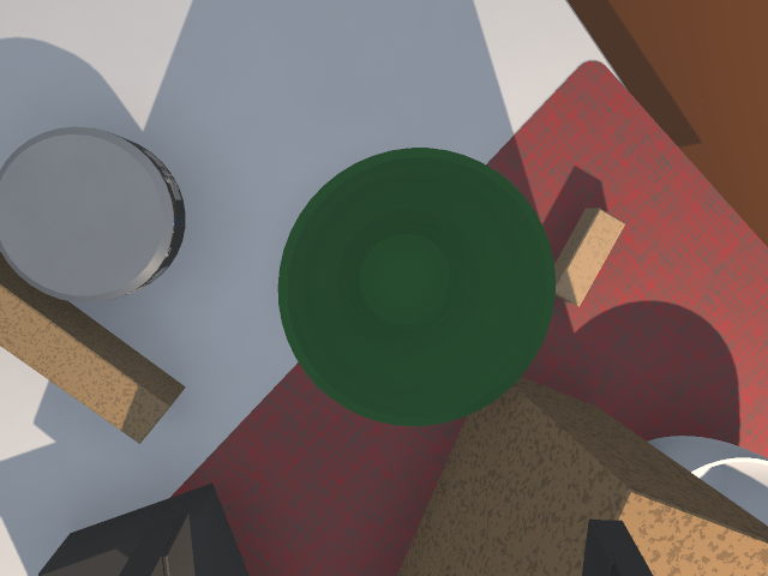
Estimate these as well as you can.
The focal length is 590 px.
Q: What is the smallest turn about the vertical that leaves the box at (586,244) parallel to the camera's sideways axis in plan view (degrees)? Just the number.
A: 62
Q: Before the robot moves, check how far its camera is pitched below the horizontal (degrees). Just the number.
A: 81
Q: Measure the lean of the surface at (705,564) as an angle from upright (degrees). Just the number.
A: 90
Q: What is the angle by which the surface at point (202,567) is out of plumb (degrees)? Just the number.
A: 90
